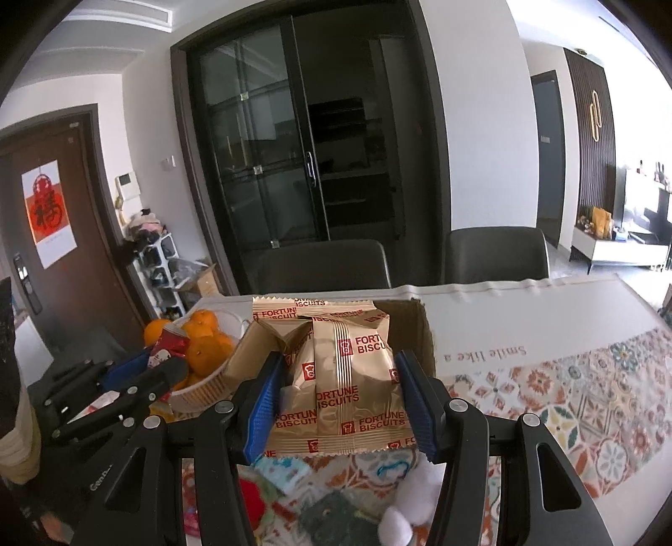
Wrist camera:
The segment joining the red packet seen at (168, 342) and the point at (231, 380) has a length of 136 mm.
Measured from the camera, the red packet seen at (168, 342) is 145 mm away.
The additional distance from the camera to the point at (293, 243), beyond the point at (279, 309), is 1523 mm.
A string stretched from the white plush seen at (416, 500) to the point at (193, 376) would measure 379 mm.
